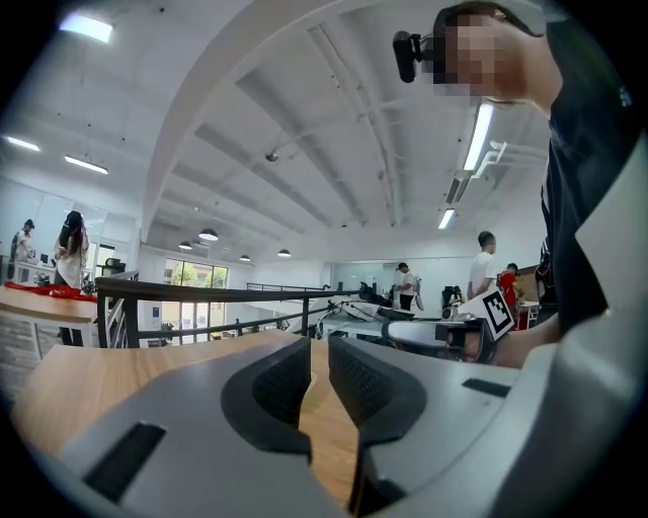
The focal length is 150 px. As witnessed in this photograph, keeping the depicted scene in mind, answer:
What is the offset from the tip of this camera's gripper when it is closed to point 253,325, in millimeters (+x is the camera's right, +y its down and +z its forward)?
(-516, 414, 917)

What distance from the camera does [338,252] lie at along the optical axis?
614.2 centimetres

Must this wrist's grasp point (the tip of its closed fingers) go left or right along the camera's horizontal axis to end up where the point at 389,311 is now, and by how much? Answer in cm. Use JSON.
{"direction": "right", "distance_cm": 63.5}

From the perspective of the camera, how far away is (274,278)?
6.762 meters

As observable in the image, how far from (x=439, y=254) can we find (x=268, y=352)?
19.112 ft

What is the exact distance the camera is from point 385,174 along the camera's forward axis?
2810 mm

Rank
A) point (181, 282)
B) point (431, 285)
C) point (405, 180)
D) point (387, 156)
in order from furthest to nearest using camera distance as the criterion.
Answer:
point (181, 282) > point (431, 285) > point (405, 180) > point (387, 156)

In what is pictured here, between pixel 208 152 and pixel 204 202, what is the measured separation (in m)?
1.998

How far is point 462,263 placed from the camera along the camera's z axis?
3962 mm

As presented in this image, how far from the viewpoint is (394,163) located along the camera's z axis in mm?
2500

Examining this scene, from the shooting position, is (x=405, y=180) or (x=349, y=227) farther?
(x=349, y=227)

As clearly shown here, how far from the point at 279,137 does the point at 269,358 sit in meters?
3.292

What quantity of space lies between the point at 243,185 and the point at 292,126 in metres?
2.292

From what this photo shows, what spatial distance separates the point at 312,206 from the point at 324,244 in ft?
6.168

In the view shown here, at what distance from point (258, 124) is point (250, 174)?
1.419m

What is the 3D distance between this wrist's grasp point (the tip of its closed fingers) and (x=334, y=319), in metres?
1.503

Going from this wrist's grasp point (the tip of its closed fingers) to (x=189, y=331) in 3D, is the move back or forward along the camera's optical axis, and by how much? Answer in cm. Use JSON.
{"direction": "forward", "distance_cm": 53.1}

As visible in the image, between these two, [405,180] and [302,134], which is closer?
[302,134]

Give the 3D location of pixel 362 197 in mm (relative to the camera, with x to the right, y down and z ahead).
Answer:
(1172, -1876, 4208)

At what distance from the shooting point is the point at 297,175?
3.500 metres

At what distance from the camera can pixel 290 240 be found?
22.986 feet

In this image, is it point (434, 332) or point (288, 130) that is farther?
point (288, 130)

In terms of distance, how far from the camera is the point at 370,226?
18.746 ft

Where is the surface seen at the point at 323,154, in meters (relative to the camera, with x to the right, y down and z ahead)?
(0.015, -2.213, 2.769)

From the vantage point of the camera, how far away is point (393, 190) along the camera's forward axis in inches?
130.49

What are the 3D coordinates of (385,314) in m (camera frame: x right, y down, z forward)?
(0.604, 0.507, 1.384)

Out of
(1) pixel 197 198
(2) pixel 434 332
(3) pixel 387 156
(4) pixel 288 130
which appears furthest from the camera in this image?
(1) pixel 197 198
